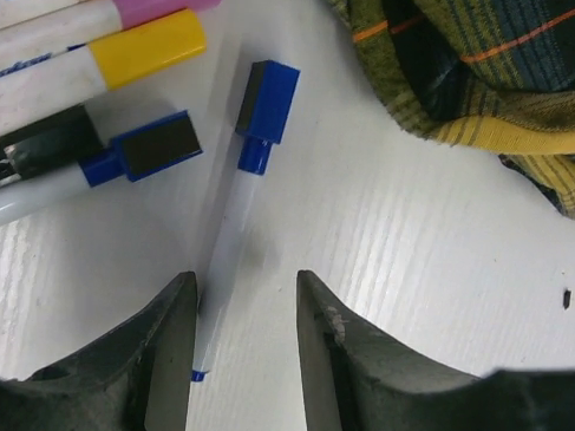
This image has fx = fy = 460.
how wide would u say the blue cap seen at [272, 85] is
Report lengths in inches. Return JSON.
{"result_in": 0.6}
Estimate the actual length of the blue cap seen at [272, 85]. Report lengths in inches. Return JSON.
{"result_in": 1.3}
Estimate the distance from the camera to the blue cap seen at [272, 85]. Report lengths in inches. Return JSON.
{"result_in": 5.3}
